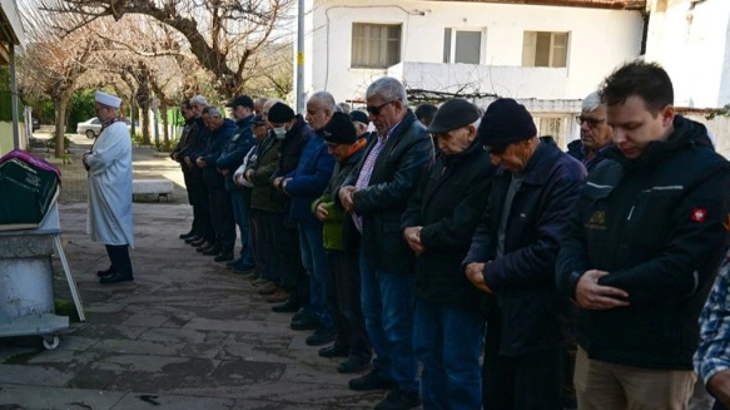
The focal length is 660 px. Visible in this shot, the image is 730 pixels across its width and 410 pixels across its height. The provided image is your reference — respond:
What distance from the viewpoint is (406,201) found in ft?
13.3

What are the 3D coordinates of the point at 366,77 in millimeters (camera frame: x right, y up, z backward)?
(42, 3784, -19570)

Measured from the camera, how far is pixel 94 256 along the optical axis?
8.57 meters

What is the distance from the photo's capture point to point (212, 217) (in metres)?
8.92

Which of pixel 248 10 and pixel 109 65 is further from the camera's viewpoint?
pixel 109 65

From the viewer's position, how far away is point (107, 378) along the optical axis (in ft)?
15.2

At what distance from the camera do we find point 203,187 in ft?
30.4

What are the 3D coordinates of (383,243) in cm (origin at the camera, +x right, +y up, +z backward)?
(12, -24, -408)

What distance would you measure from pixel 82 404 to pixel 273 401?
120 centimetres

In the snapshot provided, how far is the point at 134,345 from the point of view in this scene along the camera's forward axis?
209 inches

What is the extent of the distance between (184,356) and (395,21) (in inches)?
630

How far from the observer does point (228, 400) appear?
14.1 ft

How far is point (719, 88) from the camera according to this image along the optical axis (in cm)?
1477

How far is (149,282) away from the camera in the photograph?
7.37 meters

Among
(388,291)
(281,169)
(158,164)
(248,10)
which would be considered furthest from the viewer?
(158,164)

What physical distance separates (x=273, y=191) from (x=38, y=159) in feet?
6.64

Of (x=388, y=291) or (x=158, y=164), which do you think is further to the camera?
(x=158, y=164)

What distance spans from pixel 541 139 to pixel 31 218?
4131mm

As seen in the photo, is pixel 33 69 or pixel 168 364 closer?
pixel 168 364

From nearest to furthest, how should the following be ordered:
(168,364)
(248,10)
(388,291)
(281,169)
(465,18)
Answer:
1. (388,291)
2. (168,364)
3. (281,169)
4. (248,10)
5. (465,18)

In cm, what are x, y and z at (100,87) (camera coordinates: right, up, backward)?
(-1375, 612, -3472)

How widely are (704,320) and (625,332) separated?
0.35 metres

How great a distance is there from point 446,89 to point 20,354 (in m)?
14.0
